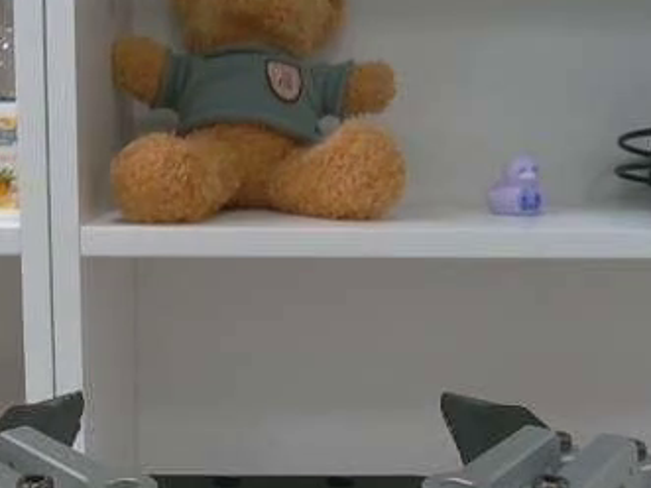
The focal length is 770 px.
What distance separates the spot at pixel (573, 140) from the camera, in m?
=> about 0.743 m
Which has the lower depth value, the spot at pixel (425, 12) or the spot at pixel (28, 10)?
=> the spot at pixel (28, 10)
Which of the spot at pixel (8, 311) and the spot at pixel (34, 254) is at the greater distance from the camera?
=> the spot at pixel (8, 311)
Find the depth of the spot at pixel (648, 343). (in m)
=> about 0.775 m
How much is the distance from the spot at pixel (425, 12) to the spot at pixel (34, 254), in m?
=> about 0.425 m
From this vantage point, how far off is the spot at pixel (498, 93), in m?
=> about 0.730 m
